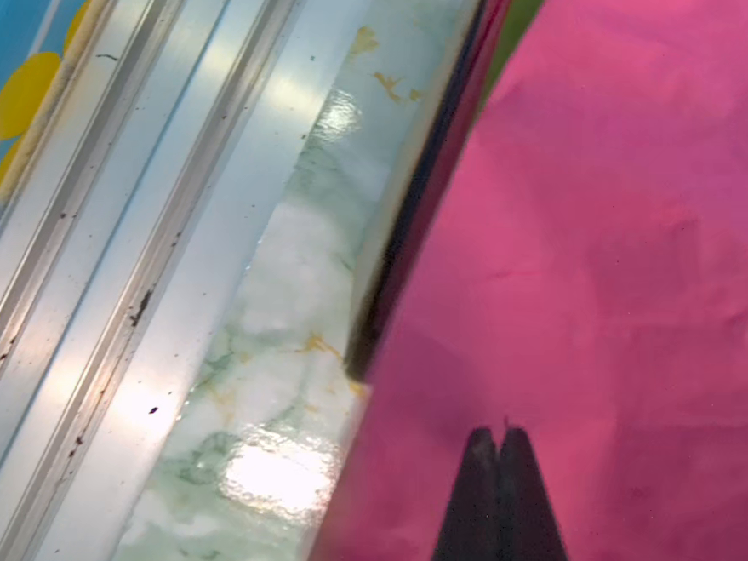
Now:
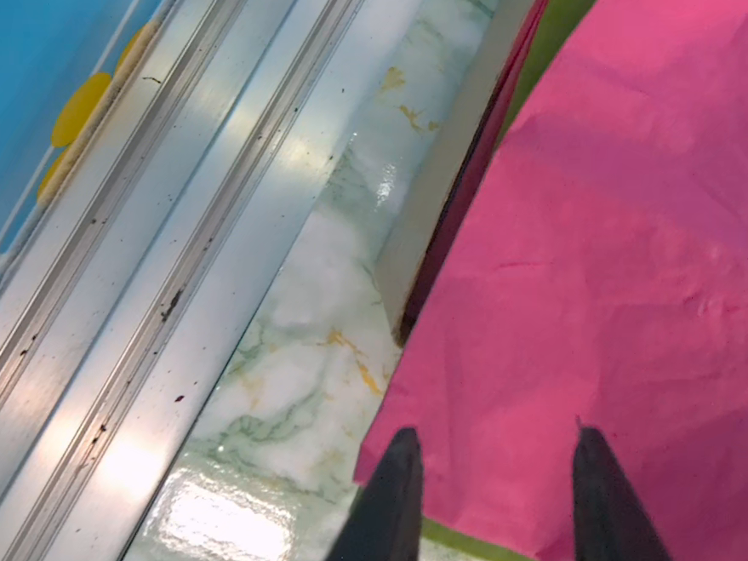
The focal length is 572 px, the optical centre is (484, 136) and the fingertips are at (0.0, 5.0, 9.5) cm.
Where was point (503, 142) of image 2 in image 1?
[480, 118]
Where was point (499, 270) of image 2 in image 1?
[482, 281]
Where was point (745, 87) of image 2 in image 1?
out of view
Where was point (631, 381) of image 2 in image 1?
[657, 424]
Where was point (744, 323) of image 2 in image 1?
out of view
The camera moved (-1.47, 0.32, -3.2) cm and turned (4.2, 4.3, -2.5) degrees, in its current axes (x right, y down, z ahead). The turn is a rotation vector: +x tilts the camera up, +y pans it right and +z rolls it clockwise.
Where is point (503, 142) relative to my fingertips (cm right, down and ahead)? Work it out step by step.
Match in image 1: (480, 118)
Lens distortion: small
With the camera's turn undone = (480, 118) rotated by (-4.2, -4.3, 2.5) degrees = (437, 159)
Disparity in x = 437 − 503 = -66 px
Pixels from centre = 437 − 484 = -47 px
Depth = (focal length × move right − pixels from centre × move ahead) ÷ disparity = (572 × (-1.47) − (-47) × (-3.2)) ÷ (-66) = (-840.84 − 150.4) ÷ (-66) = -991.24 ÷ (-66) = 15.0 cm
Right of the camera = (x − centre x) × depth ÷ focal length = (503 − 484) × 15.0 ÷ 572 = 0.5 cm
Down from the camera = (y − centre y) × depth ÷ focal length = (142 − 136) × 15.0 ÷ 572 = 0.2 cm
Offset = (right, down, depth) − fingertips = (0.5, 0.2, 15.0) − (0.0, 5.0, 9.5) = (0.5, -4.8, 5.5) cm
Between the fingers? no
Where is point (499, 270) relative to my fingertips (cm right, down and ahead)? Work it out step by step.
Match in image 1: (482, 281)
Lens distortion: small
With the camera's turn undone = (482, 281) rotated by (-4.2, -4.3, 2.5) degrees = (431, 326)
Disparity in x = 431 − 499 = -68 px
Pixels from centre = 431 − 484 = -53 px
Depth = (focal length × move right − pixels from centre × move ahead) ÷ disparity = (572 × (-1.47) − (-53) × (-3.2)) ÷ (-68) = (-840.84 − 169.6) ÷ (-68) = -1010.44 ÷ (-68) = 14.9 cm
Right of the camera ≈ 0.4 cm
Down from the camera ≈ 3.3 cm
Offset = (right, down, depth) − fingertips = (0.4, 3.3, 14.9) − (0.0, 5.0, 9.5) = (0.4, -1.7, 5.4) cm
Between the fingers? no
